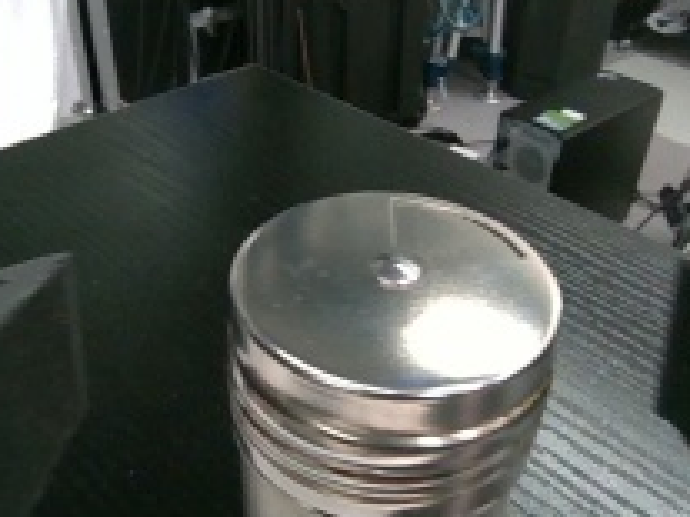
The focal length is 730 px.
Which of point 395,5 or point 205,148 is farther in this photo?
point 395,5

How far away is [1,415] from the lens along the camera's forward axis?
0.242ft

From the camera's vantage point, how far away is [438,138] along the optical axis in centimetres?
219.6

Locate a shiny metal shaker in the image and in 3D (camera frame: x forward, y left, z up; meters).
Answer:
(388, 405), at (0.075, -0.004, -0.015)

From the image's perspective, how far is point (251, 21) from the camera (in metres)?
1.395

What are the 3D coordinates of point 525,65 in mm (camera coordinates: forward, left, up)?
(2372, -579, 626)

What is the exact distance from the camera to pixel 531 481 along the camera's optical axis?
0.162 meters

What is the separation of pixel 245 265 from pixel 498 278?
0.103 feet

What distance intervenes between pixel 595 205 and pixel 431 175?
1.552 meters

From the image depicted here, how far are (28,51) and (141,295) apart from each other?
1687mm

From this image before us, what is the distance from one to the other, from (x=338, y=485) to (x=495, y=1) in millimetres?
2369

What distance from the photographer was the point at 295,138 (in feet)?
0.944

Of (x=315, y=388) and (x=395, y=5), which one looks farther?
(x=395, y=5)

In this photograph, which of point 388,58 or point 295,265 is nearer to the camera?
point 295,265

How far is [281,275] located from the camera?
0.292ft

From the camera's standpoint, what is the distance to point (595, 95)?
1655mm

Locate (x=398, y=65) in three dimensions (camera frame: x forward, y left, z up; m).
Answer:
(2.062, -0.149, 0.549)

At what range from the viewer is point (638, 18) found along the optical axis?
286.8 centimetres
